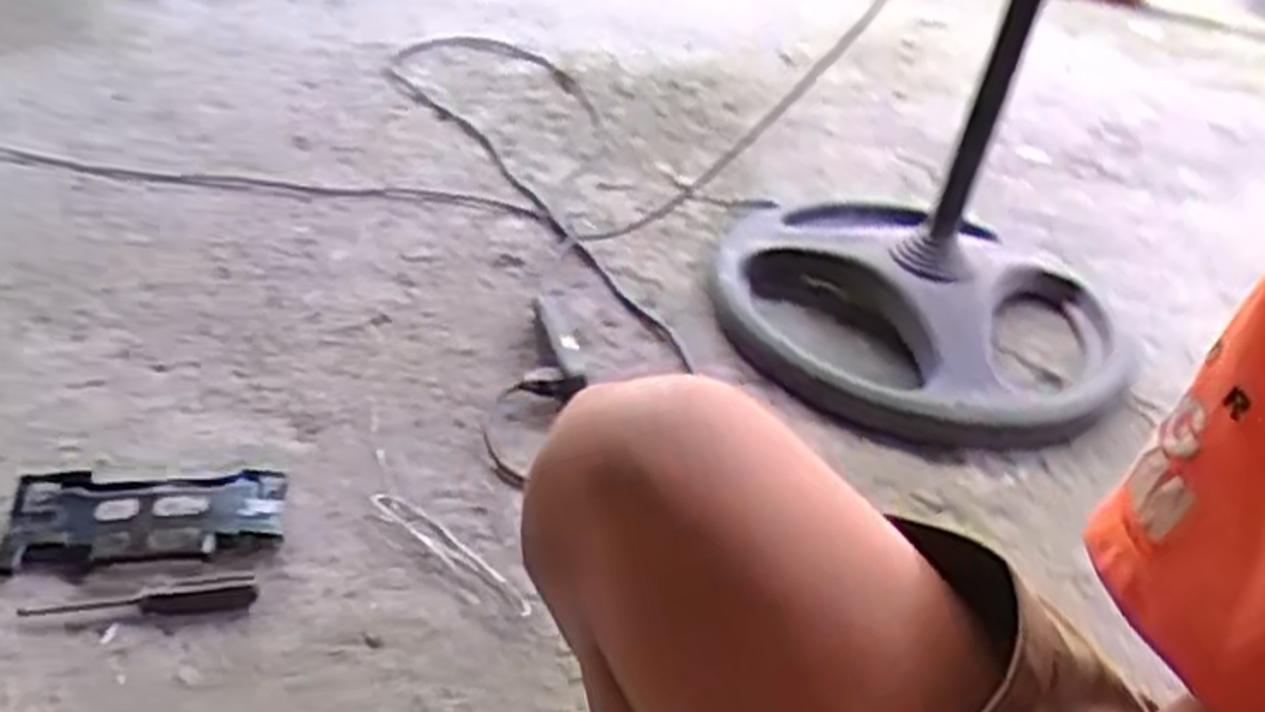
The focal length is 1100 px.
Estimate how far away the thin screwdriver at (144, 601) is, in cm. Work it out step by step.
Edge pixels: (17, 616), (258, 591)
Physical span parallel to the image plane ≈ 17.8 cm
Apparent span = √((258 - 17)² + (616 - 591)²) = 242 px
Depth = focal length · physical span / apparent span = 1100 · 17.8 / 242 = 80.9 cm
